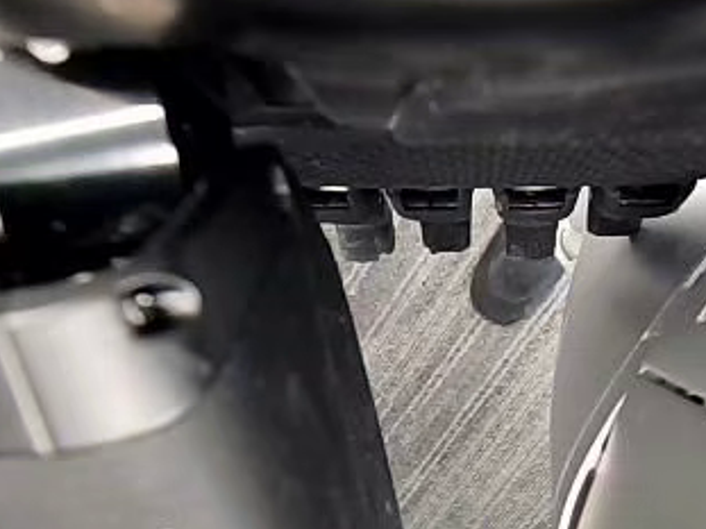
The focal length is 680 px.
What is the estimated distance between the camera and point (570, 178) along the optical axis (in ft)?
0.271

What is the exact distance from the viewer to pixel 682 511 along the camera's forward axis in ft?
0.316

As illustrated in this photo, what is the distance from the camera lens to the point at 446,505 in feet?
2.119

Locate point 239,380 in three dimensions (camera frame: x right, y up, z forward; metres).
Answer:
(-0.008, -0.008, 0.051)

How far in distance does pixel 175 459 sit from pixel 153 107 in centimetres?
2.5

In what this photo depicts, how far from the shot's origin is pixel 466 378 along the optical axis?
624 mm

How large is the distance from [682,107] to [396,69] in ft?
0.077

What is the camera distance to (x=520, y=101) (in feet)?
0.181

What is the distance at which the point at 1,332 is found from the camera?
0.044 m

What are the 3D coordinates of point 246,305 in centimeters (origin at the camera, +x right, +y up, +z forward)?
(-0.8, -0.3, 5.4)

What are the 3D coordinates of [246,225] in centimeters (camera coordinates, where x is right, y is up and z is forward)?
(-0.8, 0.3, 5.8)

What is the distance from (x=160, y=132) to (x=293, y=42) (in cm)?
1.2

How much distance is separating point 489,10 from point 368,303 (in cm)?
59.7

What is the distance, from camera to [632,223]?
0.114 m

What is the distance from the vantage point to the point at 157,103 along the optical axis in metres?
0.055

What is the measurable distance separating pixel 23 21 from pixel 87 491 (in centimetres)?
3.1

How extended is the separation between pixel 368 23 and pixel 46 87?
2.4 cm

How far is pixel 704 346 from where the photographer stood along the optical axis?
0.395ft
